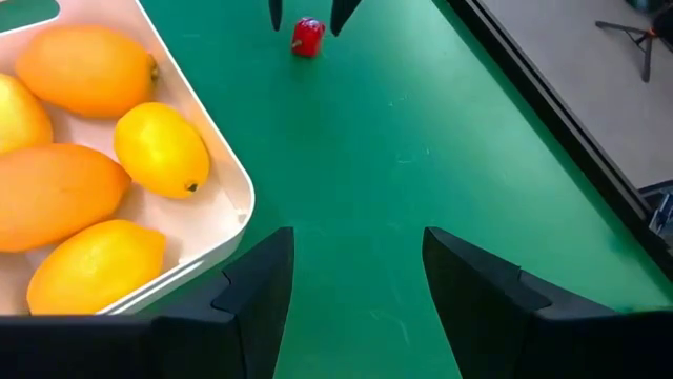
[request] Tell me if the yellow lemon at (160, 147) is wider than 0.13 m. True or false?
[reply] false
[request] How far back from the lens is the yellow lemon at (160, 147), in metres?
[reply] 0.200 m
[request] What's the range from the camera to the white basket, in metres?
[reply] 0.240 m
